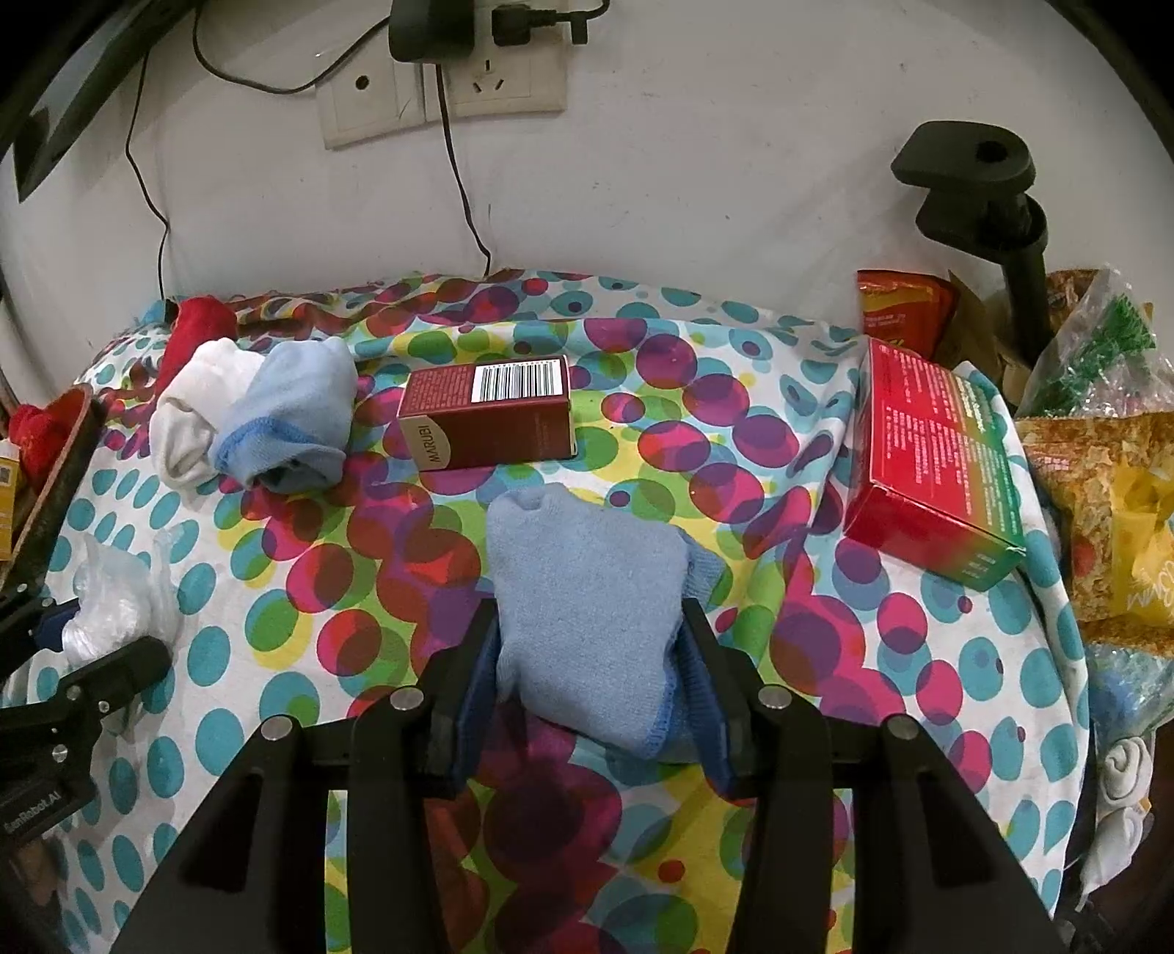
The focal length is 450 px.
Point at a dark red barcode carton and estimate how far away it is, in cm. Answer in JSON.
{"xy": [487, 419], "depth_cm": 15.1}
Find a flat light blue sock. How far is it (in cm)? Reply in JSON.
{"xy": [588, 610], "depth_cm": 9.5}
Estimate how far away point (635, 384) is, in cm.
19.7
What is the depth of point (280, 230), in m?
0.253
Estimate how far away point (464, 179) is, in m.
0.223
